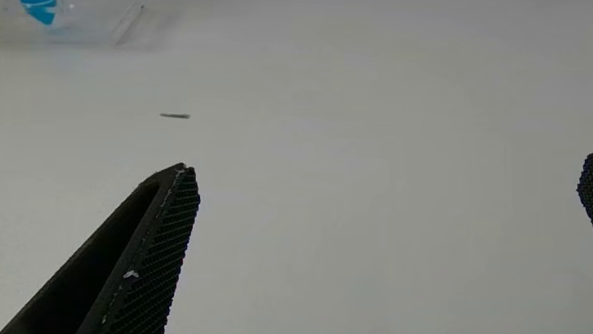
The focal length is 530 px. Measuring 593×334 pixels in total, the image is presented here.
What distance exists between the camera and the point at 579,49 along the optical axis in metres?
0.47

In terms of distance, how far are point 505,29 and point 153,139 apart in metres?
0.35

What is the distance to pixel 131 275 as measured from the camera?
3.40 inches

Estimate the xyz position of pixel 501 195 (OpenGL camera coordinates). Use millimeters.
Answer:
(131, -18, -329)

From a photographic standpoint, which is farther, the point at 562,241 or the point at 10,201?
the point at 10,201

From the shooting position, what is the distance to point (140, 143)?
396mm

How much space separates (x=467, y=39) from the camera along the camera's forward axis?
0.50m

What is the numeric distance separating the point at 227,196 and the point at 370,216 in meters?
0.09

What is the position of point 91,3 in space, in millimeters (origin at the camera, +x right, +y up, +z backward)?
(-184, 147, -507)

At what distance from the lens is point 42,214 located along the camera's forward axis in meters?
0.35

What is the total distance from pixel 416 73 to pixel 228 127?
0.549 ft

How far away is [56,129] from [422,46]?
0.31 meters

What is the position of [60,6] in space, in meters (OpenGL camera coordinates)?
(-0.208, 0.141, -0.501)

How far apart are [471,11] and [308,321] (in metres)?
0.40

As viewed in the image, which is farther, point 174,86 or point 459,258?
point 174,86

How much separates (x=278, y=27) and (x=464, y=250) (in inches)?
12.65

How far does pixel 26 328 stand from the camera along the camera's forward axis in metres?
0.08

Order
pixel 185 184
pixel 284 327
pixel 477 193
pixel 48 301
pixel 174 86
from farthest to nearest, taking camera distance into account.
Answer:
pixel 174 86
pixel 477 193
pixel 284 327
pixel 185 184
pixel 48 301

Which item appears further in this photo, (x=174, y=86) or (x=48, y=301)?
(x=174, y=86)

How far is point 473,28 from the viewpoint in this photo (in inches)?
20.20

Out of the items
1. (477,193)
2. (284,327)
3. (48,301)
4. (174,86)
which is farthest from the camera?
(174,86)

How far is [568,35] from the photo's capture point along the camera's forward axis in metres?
0.49

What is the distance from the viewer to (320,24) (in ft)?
1.75
